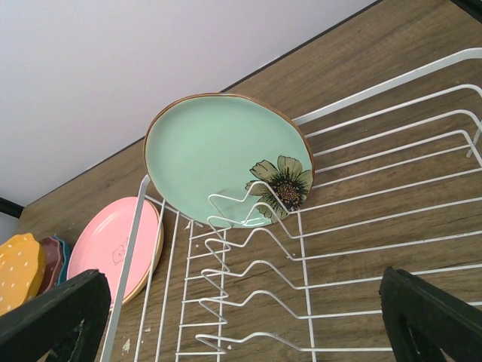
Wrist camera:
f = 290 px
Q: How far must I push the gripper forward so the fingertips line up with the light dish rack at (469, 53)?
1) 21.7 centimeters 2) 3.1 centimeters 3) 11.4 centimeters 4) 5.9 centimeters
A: 1)
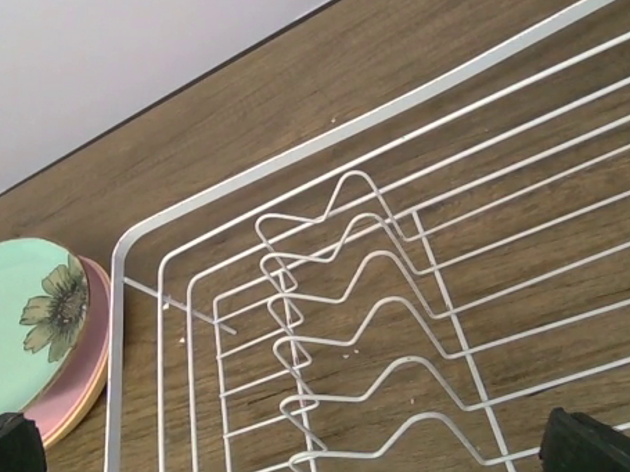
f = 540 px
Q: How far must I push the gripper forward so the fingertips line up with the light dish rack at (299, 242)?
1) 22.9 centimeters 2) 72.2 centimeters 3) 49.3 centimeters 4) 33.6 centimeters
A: 4)
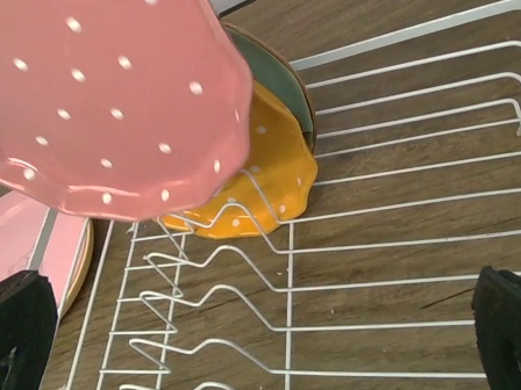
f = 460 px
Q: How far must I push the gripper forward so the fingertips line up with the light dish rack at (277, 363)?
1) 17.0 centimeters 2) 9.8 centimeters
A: 1)
